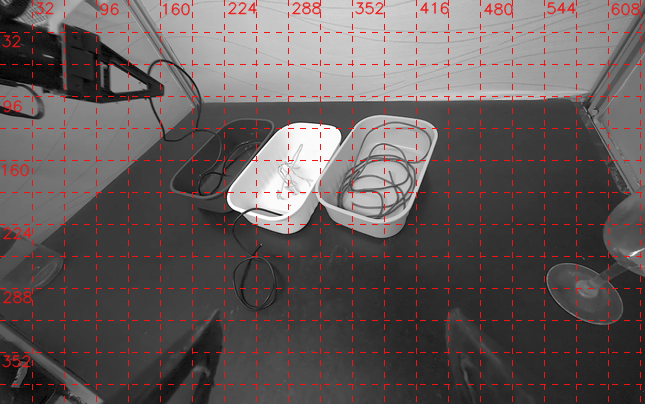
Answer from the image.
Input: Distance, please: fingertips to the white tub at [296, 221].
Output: approx 30 cm
